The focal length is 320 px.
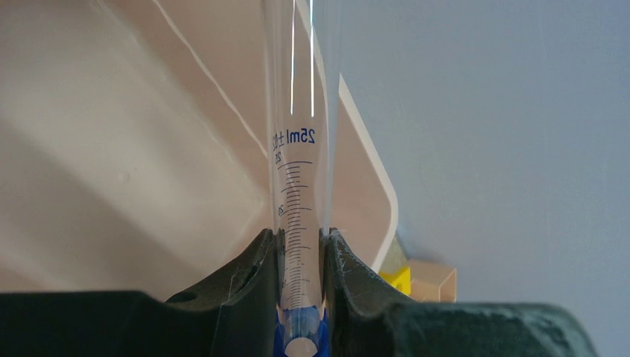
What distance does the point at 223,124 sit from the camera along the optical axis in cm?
28.0

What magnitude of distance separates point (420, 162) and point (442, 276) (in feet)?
0.78

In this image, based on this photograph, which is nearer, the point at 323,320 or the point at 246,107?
the point at 323,320

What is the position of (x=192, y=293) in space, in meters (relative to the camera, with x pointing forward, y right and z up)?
(0.074, -0.030, -0.026)

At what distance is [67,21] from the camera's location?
206mm

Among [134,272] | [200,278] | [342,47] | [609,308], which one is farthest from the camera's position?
[609,308]

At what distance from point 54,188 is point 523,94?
1.338 feet

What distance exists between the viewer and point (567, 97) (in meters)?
0.30

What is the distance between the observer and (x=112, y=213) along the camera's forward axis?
0.23 m

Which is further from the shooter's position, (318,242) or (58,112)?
(58,112)

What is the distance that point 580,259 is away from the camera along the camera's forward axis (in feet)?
1.46

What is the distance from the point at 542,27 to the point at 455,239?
1.204ft

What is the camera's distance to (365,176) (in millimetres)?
263

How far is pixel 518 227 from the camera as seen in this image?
0.46 m

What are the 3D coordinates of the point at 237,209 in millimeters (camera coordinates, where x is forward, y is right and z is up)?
(313, -81, -27)

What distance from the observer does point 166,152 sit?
260 millimetres

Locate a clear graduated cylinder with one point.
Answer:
(297,148)

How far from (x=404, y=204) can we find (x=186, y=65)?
16.34 inches
